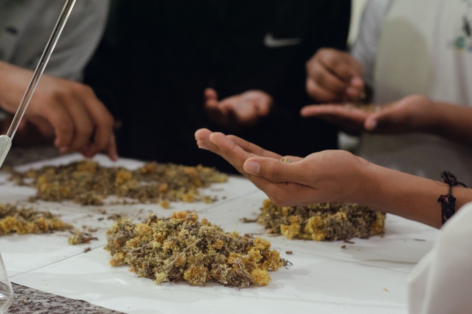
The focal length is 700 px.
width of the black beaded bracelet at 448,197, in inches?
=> I'd put it at 0.6 in.
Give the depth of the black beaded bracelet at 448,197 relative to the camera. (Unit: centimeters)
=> About 67.3 cm from the camera.
